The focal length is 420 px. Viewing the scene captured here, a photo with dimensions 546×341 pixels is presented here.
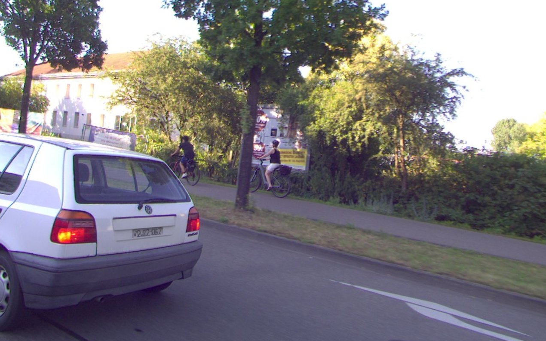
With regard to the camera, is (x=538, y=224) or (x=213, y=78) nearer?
(x=213, y=78)

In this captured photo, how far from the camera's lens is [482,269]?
7145 millimetres

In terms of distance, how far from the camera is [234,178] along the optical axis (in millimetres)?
20342

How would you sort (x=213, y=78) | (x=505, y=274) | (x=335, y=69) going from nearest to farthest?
(x=505, y=274), (x=335, y=69), (x=213, y=78)

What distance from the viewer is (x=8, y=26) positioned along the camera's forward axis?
1585 cm

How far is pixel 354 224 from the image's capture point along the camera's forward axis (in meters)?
9.76

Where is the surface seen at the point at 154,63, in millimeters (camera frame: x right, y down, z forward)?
(-5592, -4897, 20049)

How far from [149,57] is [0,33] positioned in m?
7.19

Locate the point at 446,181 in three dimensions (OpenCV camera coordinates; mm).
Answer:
(6126, 359, 14873)

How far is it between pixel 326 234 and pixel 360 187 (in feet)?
26.0

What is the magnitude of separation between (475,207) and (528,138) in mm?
9468

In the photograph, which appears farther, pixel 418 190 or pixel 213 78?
pixel 418 190

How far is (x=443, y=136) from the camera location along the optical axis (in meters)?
14.5

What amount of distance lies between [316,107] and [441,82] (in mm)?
4922

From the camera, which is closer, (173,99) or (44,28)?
(44,28)

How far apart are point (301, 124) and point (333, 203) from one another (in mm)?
3735

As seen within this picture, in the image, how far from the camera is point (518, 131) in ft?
70.7

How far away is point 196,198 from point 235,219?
17.0ft

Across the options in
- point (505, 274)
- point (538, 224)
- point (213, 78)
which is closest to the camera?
point (505, 274)

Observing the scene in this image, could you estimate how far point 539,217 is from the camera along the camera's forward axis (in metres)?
12.8

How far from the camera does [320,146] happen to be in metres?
16.8

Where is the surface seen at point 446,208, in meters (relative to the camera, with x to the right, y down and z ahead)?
(5.64, 1.19, 13.73)

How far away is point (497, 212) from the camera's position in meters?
13.6
